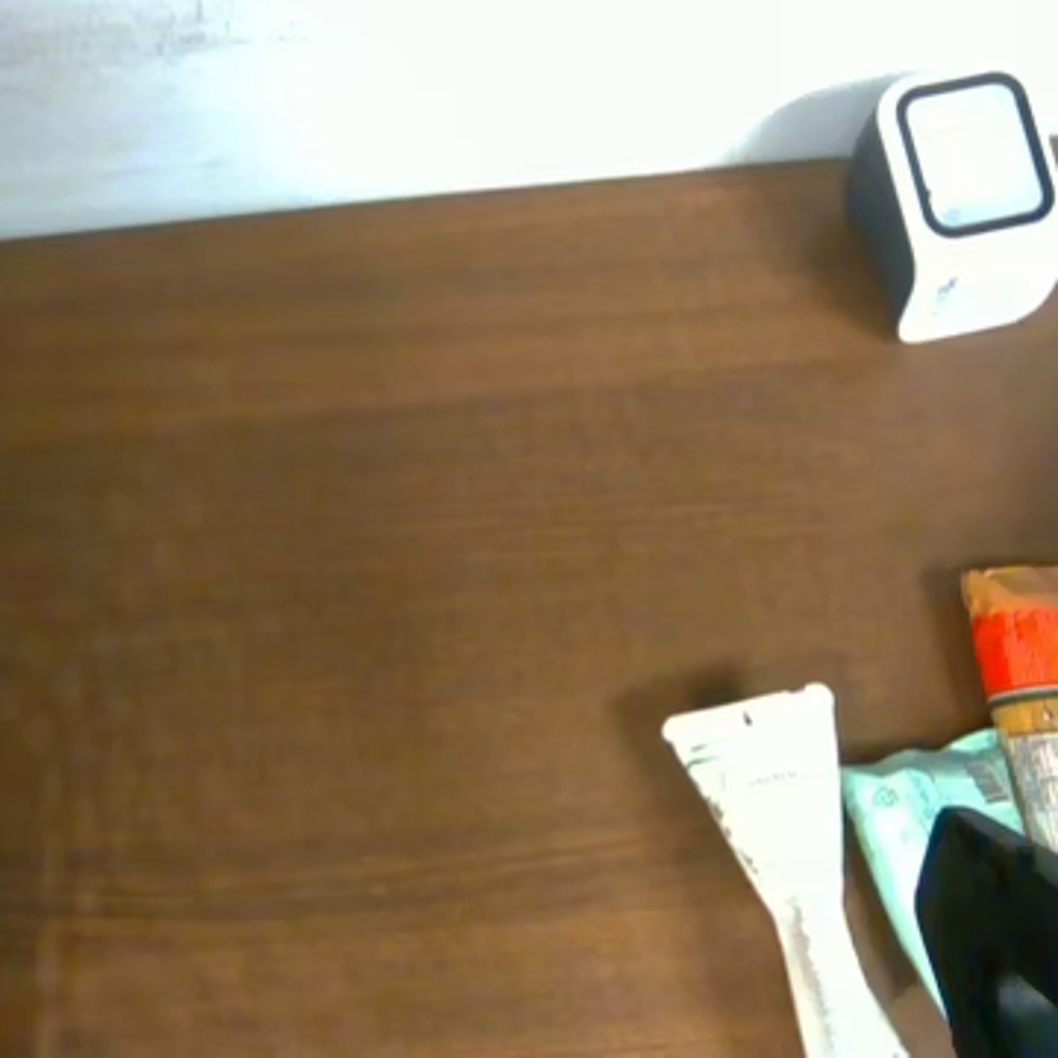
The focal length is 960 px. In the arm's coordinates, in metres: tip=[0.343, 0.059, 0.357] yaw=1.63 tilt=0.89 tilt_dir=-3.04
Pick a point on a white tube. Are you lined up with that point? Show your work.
White tube: pixel (756, 747)
Going straight down, the gripper lands at: (492, 951)
Offset right in the picture ≈ 0.120 m
Offset up in the picture ≈ 0.085 m
Picture right, in the arm's axes = (cos(yaw), sin(yaw)) = (cos(1.63), sin(1.63)) = (-0.059, 0.998)
Picture up, in the arm's axes = (-sin(yaw), cos(yaw)) = (-0.998, -0.059)
Move = offset right · picture right + offset up · picture up = 0.120 · (-0.059, 0.998) + 0.085 · (-0.998, -0.059) = (-0.092, 0.115) m
New position = tip + move = (0.343, 0.059) + (-0.092, 0.115) = (0.251, 0.174) m
Distance to move = √((-0.092)² + 0.115²) = 0.147 m
Lined up (within 0.02 m)? 0.147 ≥ 0.02, so no
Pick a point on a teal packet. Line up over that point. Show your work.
Teal packet: pixel (900, 792)
Going straight down, the gripper lands at: (492, 951)
Offset right in the picture ≈ 0.184 m
Offset up in the picture ≈ 0.066 m
Picture right, in the arm's axes = (cos(yaw), sin(yaw)) = (cos(1.63), sin(1.63)) = (-0.059, 0.998)
Picture up, in the arm's axes = (-sin(yaw), cos(yaw)) = (-0.998, -0.059)
Move = offset right · picture right + offset up · picture up = 0.184 · (-0.059, 0.998) + 0.066 · (-0.998, -0.059) = (-0.077, 0.180) m
New position = tip + move = (0.343, 0.059) + (-0.077, 0.180) = (0.266, 0.239) m
Distance to move = √((-0.077)² + 0.180²) = 0.196 m
Lined up before moving (within 0.02 m)? 0.196 ≥ 0.02, so no
